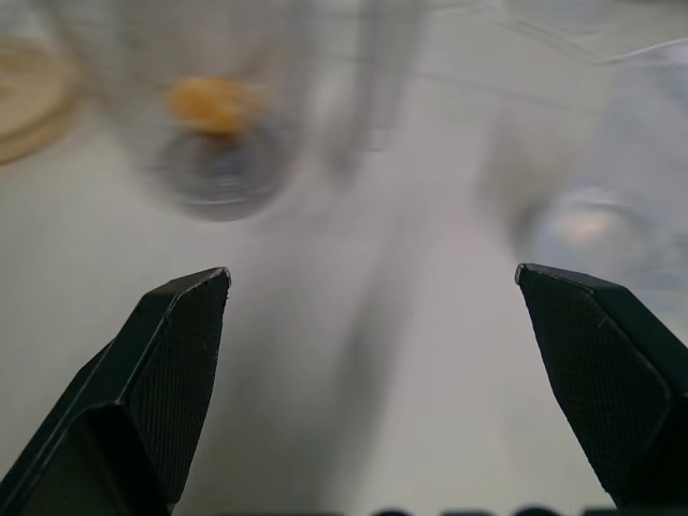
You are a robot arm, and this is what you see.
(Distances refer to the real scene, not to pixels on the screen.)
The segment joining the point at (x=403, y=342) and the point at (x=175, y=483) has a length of 17 cm.
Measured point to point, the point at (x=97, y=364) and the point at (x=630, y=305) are 8 cm apart.
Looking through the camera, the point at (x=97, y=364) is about 6 cm away.
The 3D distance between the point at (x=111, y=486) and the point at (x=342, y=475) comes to 15 cm.
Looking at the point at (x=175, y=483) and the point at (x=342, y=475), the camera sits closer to the point at (x=175, y=483).
